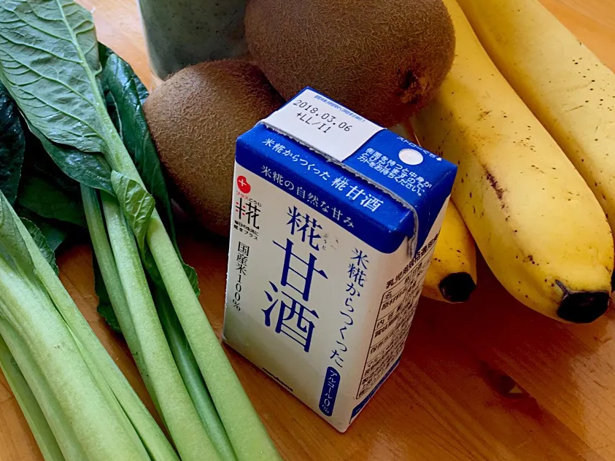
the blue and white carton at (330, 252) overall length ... 9.2 cm
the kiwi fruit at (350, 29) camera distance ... 38.5 cm
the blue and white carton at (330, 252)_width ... 5.9 cm
